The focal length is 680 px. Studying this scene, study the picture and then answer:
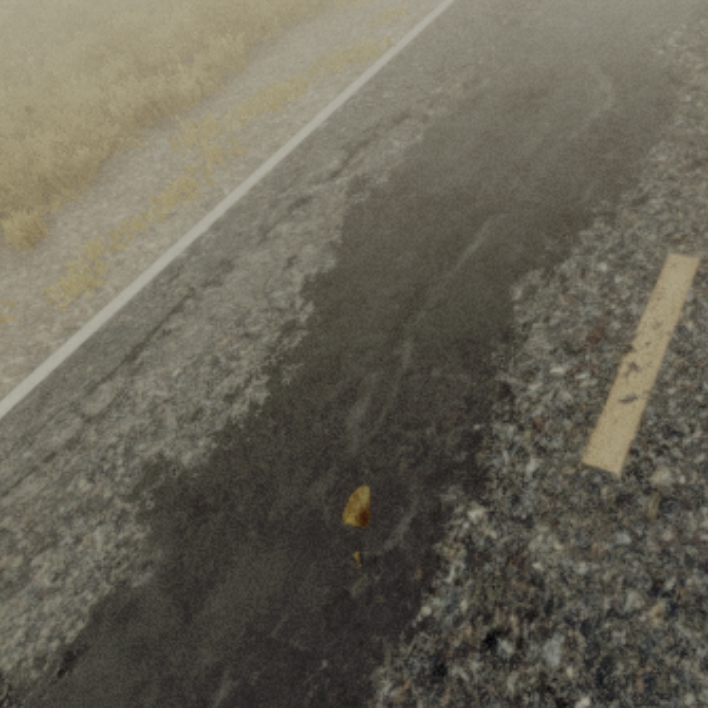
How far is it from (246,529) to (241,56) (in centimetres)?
651

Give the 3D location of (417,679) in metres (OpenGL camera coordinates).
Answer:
(0.26, -1.21, -2.67)

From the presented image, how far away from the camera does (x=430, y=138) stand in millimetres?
5394

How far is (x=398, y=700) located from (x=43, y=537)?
2.09 metres

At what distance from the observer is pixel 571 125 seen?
490 cm

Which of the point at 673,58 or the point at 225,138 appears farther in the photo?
the point at 225,138

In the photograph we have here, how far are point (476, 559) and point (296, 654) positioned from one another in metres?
0.81

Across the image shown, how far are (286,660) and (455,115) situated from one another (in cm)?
435

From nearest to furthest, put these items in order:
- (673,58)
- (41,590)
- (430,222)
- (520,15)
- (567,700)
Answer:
(567,700), (41,590), (430,222), (673,58), (520,15)

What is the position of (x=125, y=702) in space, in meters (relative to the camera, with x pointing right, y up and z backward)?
(-0.89, -1.38, -2.99)

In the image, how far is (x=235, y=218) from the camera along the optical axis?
5455 mm

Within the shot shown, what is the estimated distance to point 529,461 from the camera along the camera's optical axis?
10.2 ft

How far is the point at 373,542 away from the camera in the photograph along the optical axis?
10.2 feet

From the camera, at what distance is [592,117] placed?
4897 mm

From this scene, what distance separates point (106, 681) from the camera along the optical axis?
3082mm

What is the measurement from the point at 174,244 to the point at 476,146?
8.24 ft

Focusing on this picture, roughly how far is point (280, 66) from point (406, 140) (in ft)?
10.3

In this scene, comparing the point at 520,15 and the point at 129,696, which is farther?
the point at 520,15

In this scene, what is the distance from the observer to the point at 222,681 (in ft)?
9.57

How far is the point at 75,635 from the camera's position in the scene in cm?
329

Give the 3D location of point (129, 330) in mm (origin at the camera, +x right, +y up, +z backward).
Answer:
(-1496, 187, -4819)

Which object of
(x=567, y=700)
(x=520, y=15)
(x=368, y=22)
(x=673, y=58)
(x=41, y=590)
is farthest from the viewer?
(x=368, y=22)

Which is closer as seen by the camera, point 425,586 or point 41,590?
point 425,586
